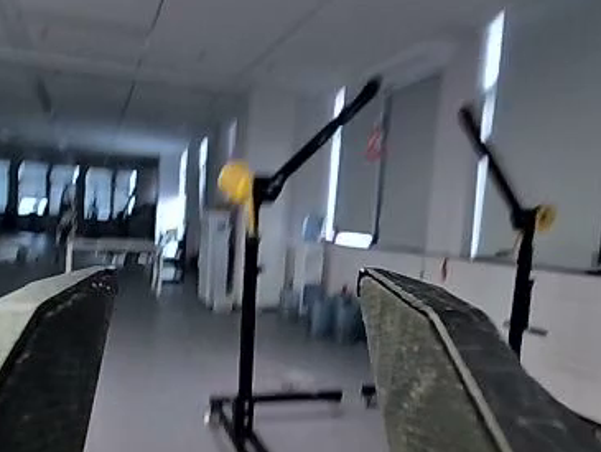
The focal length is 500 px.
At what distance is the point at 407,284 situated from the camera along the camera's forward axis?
0.08 meters

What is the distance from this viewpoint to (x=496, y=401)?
0.195ft

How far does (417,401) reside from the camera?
71mm

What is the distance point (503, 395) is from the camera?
60 mm

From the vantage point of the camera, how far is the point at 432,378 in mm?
68

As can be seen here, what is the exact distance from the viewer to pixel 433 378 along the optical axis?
2.68 inches

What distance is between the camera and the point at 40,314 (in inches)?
2.54

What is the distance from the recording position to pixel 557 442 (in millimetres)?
54

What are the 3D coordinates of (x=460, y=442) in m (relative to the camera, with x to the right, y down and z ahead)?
(0.018, 0.025, 0.060)

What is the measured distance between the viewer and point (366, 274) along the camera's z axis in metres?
0.10
